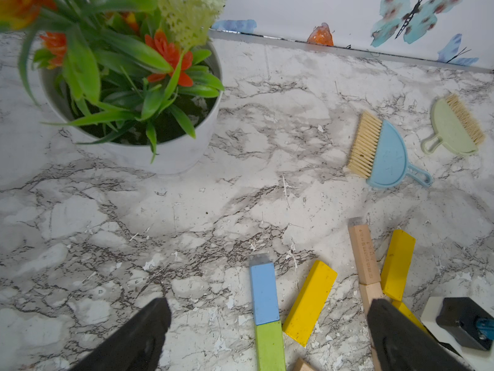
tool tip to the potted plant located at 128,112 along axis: 71 mm
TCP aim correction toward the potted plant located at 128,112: 85 mm left; 70 mm up
